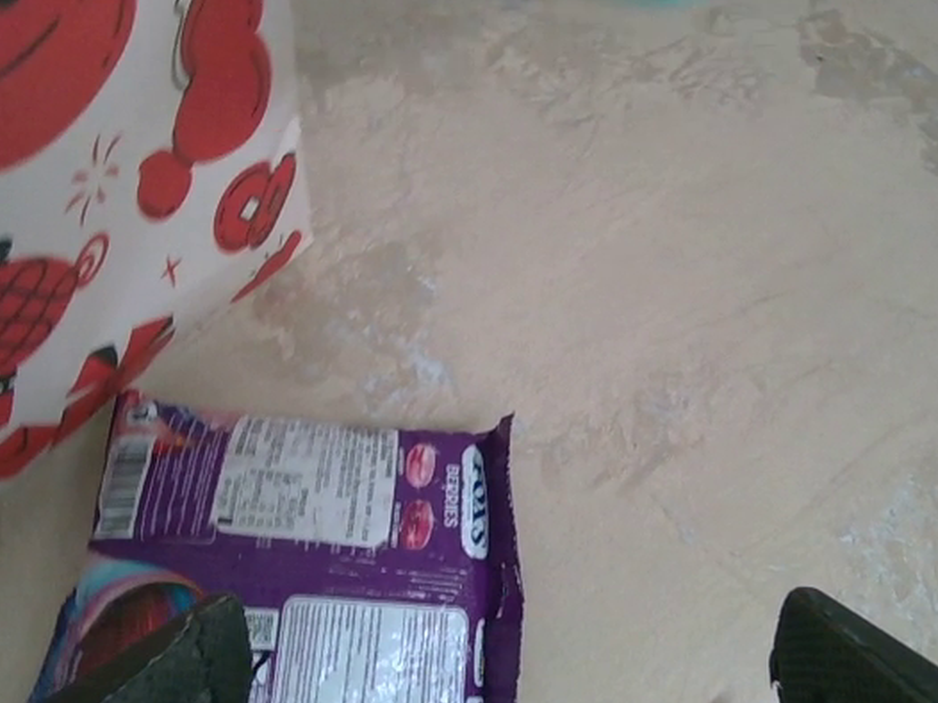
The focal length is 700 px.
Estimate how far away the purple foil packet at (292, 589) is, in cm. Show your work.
True span ≈ 14.4 cm
Opposite edges: (88, 565), (520, 617)
Span in pixels = sqrt((520 - 88)^2 + (617 - 565)^2) = 435 px
Distance from the camera = focal length * true span / span in pixels = 700 * 14.4 / 435 = 23.2 cm
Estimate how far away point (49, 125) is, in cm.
13.4
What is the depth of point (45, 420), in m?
0.213
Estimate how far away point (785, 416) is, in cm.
33.7
